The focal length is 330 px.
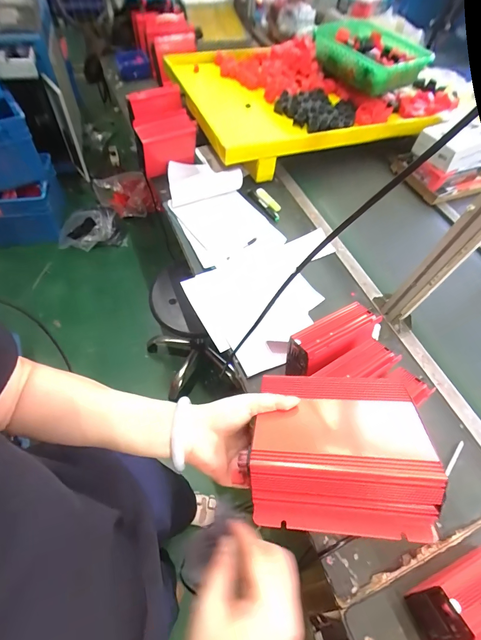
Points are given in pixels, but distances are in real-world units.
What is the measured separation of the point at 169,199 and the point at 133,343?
31.11 inches

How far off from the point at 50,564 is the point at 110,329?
4.911 ft

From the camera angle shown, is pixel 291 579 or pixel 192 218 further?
pixel 192 218

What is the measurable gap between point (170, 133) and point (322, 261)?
0.553 m

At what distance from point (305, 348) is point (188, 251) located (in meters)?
0.485

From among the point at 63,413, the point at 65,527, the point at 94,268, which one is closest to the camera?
the point at 65,527

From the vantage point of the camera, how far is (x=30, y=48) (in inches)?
39.91

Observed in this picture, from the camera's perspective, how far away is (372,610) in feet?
1.660

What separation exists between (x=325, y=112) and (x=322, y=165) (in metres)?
0.149

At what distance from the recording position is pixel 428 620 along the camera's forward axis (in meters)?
0.460

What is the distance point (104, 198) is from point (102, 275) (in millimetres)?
397

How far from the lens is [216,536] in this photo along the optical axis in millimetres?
311

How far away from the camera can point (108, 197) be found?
5.391 feet

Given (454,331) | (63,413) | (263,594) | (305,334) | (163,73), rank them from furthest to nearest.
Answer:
1. (163,73)
2. (454,331)
3. (305,334)
4. (63,413)
5. (263,594)

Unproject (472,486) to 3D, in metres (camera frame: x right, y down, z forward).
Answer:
(0.433, 0.310, 0.607)

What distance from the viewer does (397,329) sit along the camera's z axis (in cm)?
77.5

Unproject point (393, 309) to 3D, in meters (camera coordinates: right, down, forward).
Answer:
(0.354, -0.024, 0.756)

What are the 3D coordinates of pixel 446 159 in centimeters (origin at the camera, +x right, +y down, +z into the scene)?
(60.7, -47.6, 96.3)

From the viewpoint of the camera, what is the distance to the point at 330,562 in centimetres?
53.4

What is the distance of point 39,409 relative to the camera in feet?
1.046

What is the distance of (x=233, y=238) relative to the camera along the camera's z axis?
2.947ft

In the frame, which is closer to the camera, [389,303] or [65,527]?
[65,527]

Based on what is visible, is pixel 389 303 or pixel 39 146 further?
pixel 39 146
